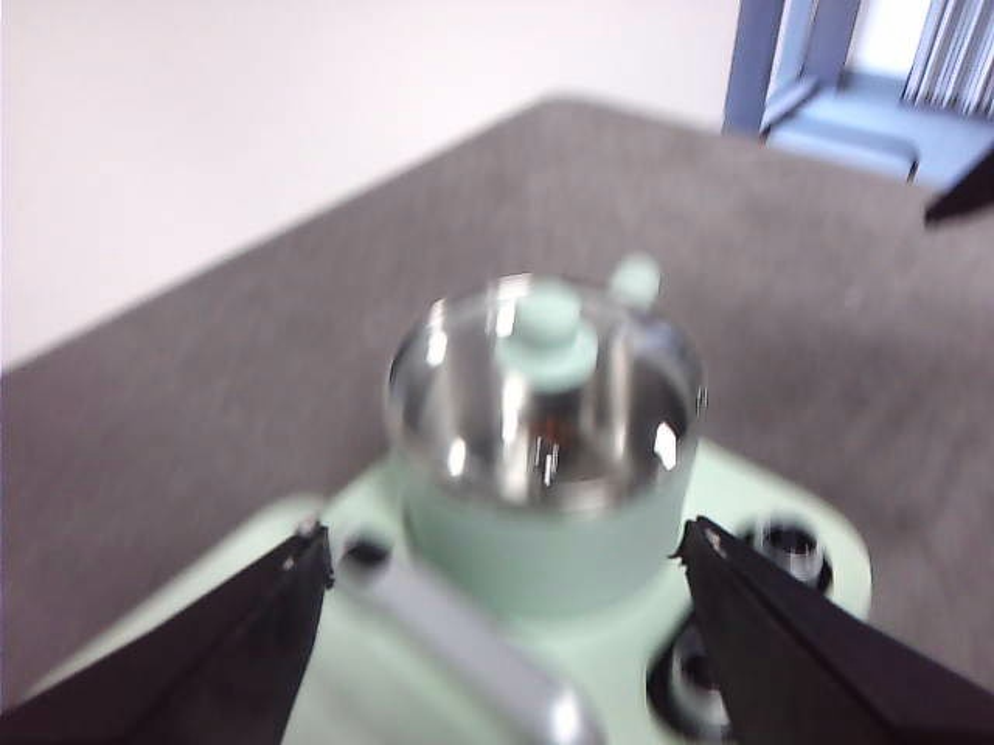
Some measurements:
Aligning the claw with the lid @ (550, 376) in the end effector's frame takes 1.9 cm to the right and 5.1 cm down.
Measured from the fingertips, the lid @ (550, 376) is 22.4 cm away.
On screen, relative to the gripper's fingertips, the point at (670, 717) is lower.
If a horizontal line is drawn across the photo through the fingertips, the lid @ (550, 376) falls above it.
